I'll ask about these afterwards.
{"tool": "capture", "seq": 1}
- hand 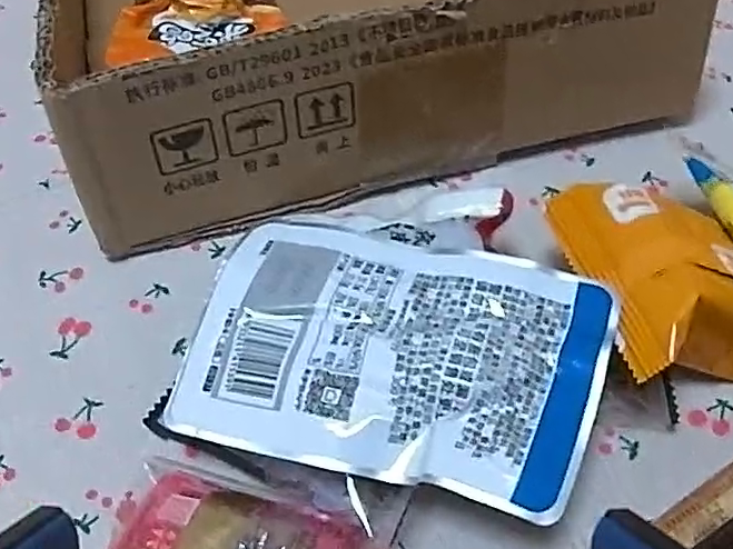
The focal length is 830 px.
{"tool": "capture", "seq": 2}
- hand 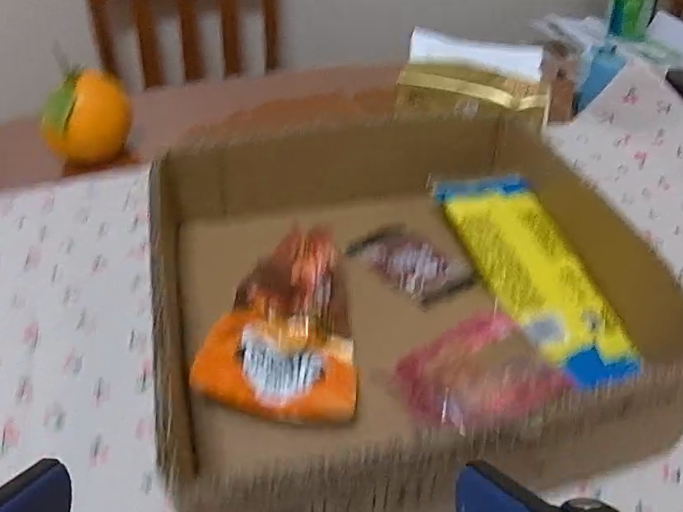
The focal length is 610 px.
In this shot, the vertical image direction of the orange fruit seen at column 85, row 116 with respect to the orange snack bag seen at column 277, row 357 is up.
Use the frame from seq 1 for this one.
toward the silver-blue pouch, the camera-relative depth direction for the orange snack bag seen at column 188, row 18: closer
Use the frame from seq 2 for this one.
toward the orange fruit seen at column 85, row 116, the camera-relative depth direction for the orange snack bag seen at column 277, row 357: farther
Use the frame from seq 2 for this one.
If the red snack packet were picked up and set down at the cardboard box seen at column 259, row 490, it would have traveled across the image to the left.
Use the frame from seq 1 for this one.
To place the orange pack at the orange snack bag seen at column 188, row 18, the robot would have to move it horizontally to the left in the image.
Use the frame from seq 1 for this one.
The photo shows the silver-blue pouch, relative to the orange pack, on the left.
